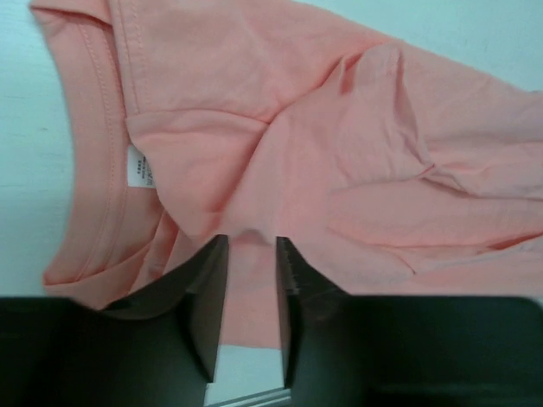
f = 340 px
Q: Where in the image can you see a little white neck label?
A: (138, 168)
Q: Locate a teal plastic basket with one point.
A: not in this picture
